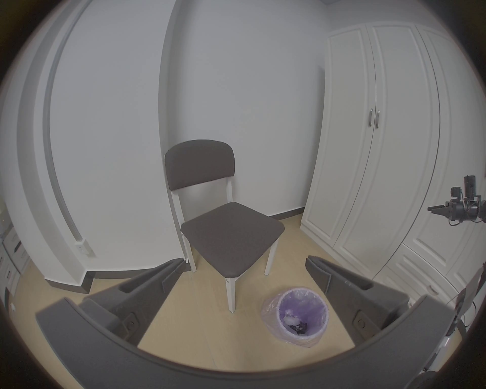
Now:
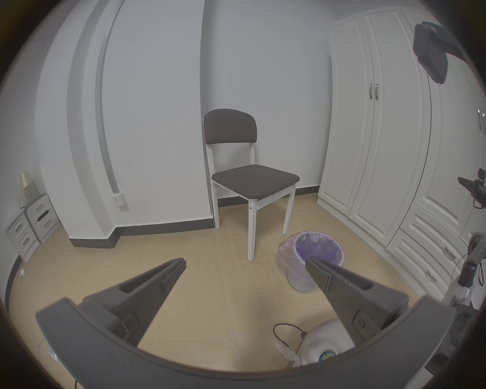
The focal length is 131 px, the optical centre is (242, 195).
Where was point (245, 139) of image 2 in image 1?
[220, 176]
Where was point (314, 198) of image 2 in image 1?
[297, 223]
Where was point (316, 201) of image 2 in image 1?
[299, 226]
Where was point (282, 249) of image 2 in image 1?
[266, 313]
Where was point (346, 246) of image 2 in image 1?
hidden
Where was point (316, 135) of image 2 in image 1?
[301, 157]
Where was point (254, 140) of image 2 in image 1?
[231, 175]
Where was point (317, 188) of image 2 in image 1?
[300, 211]
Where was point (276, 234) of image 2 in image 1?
[257, 275]
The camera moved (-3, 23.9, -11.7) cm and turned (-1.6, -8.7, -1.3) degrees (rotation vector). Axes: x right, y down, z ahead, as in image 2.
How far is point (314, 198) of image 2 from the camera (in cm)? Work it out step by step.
Match in image 1: (297, 223)
Lens distortion: too large to triangulate
Depth ≈ 136.0 cm
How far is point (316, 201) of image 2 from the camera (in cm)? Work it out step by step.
Match in image 1: (299, 226)
Lens distortion: too large to triangulate
Depth ≈ 130.9 cm
